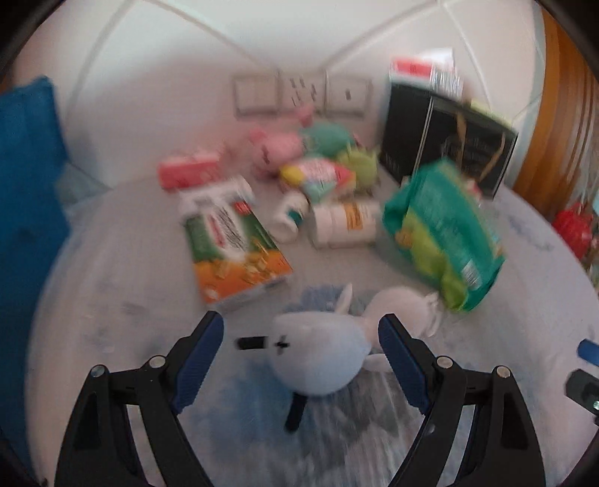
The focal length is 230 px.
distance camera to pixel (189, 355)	7.4cm
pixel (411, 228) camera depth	18.8cm
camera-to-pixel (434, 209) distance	17.8cm
